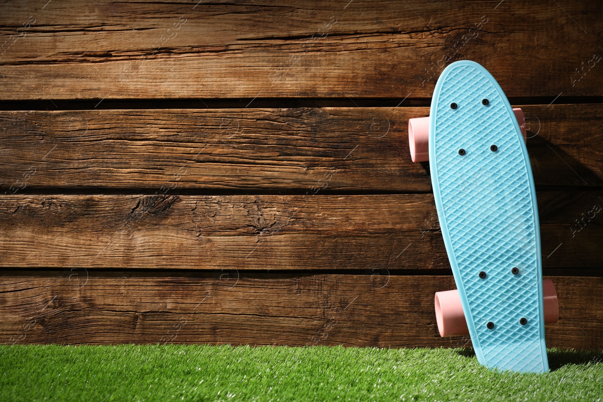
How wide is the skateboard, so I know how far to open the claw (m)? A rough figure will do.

0.17 meters

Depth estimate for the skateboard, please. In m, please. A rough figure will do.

0.76 meters

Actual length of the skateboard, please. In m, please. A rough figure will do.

0.55 meters

